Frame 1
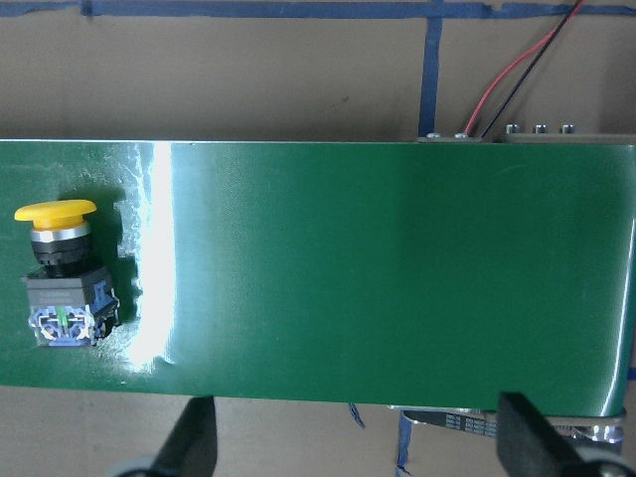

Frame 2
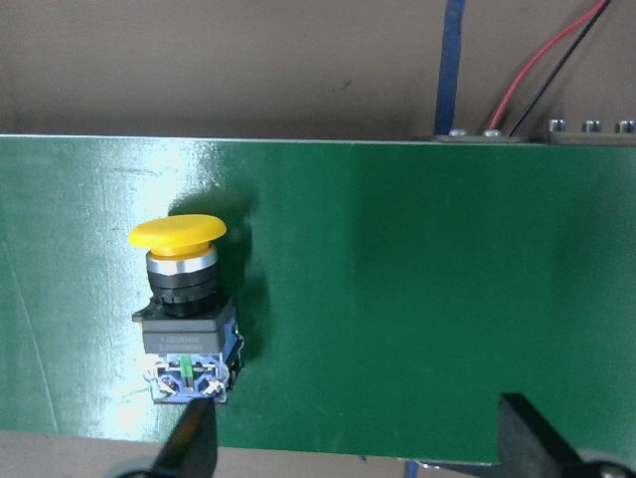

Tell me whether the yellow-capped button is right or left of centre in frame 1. left
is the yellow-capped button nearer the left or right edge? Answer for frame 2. left
